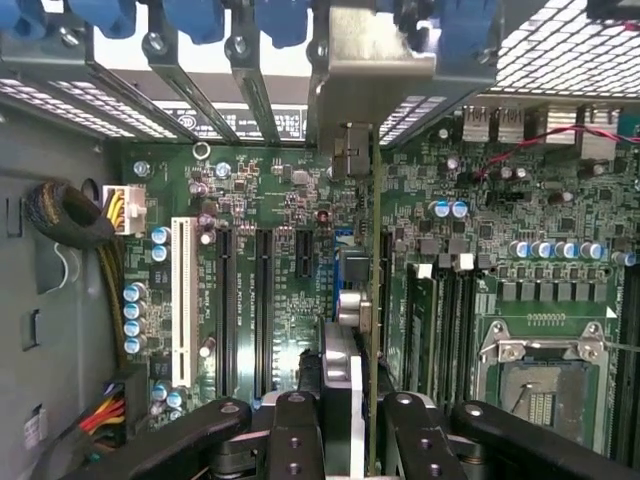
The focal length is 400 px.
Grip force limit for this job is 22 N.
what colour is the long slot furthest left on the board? It's white, slightly creamy.
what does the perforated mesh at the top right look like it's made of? It looks like metal.
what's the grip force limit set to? The grip force limit is 22 N.
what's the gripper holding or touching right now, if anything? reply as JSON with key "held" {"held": "a thin green circuit board card, seen edge-on"}
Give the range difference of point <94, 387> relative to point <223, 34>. 3.9 inches
